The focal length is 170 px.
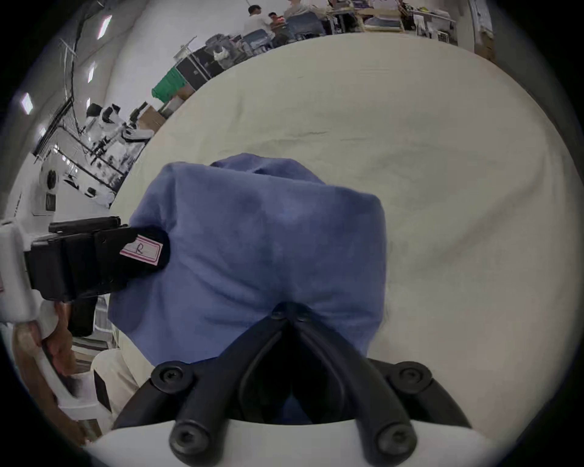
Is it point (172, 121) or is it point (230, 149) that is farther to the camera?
point (172, 121)

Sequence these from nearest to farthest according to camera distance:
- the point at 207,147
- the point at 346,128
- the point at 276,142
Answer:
the point at 346,128, the point at 276,142, the point at 207,147

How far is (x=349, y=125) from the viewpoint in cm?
15.3

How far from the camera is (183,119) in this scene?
0.477 metres

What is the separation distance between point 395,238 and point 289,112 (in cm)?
21.0

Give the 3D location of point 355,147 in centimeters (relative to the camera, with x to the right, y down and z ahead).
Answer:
(5.9, -7.9, 14.0)

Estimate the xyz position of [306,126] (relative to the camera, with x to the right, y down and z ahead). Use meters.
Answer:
(0.017, -0.124, 0.175)

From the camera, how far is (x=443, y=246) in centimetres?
8.6

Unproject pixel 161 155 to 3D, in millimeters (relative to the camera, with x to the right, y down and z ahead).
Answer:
(-383, -231, 383)

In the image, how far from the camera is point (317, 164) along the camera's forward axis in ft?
0.486

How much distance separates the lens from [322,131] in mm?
163

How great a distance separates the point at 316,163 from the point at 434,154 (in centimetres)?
11.1

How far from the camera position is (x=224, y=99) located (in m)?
0.354

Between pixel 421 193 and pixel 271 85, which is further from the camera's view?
pixel 271 85

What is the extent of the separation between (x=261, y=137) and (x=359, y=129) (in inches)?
4.74

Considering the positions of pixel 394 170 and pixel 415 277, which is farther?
pixel 394 170

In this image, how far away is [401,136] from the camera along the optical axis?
0.126 meters

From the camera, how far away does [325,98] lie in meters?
0.189

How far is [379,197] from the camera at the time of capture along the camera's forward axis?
0.383 ft

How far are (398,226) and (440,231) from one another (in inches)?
1.23

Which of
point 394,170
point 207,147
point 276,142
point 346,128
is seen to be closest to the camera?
point 394,170

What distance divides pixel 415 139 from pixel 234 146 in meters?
0.220

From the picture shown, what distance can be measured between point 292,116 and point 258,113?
0.077 m
